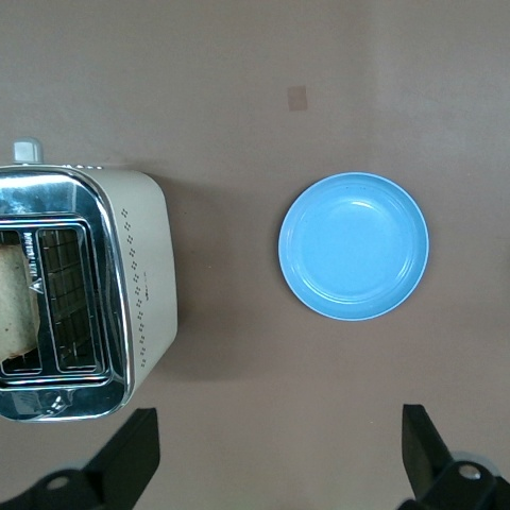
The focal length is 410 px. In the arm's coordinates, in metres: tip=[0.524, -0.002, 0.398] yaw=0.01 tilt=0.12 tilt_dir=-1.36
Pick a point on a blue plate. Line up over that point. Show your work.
Blue plate: pixel (354, 234)
Where the gripper would land: (294, 245)
Gap right in the image: about 0.080 m
Gap up in the image: about 0.012 m
Image right, in the arm's axes = (cos(yaw), sin(yaw)) = (cos(0.01), sin(0.01)) = (1.000, 0.010)
Image up, in the arm's axes = (-sin(yaw), cos(yaw)) = (-0.010, 1.000)
Move = gap right * image right + gap up * image up = 0.080 * (1.000, 0.010) + 0.012 * (-0.010, 1.000) = (0.080, 0.013) m
New position = tip + move = (0.524, -0.002) + (0.080, 0.013) = (0.604, 0.011) m
Length of the move = sqrt(0.080^2 + 0.013^2) = 0.081 m
Lined up before moving (within 0.02 m)? 0.081 >= 0.02, so no
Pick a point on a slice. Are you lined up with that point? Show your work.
Slice: pixel (2, 310)
Where the gripper would land: (294, 245)
Gap right in the image: about -0.263 m
Gap up in the image: about -0.022 m
Image right, in the arm's axes = (cos(yaw), sin(yaw)) = (cos(0.01), sin(0.01)) = (1.000, 0.010)
Image up, in the arm's axes = (-sin(yaw), cos(yaw)) = (-0.010, 1.000)
Move = gap right * image right + gap up * image up = -0.263 * (1.000, 0.010) + (-0.022) * (-0.010, 1.000) = (-0.263, -0.025) m
New position = tip + move = (0.524, -0.002) + (-0.263, -0.025) = (0.261, -0.027) m
Length of the move = sqrt((-0.263)^2 + (-0.025)^2) = 0.264 m
Lined up (within 0.02 m)? 0.264 >= 0.02, so no
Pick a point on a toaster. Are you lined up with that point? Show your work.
Toaster: pixel (89, 225)
Where the gripper would land: (294, 245)
Gap right in the image: about -0.181 m
Gap up in the image: about 0.052 m
Image right, in the arm's axes = (cos(yaw), sin(yaw)) = (cos(0.01), sin(0.01)) = (1.000, 0.010)
Image up, in the arm's axes = (-sin(yaw), cos(yaw)) = (-0.010, 1.000)
Move = gap right * image right + gap up * image up = -0.181 * (1.000, 0.010) + 0.052 * (-0.010, 1.000) = (-0.182, 0.050) m
New position = tip + move = (0.524, -0.002) + (-0.182, 0.050) = (0.342, 0.048) m
Length of the move = sqrt((-0.182)^2 + 0.050^2) = 0.189 m
Lined up (within 0.02 m)? 0.189 >= 0.02, so no
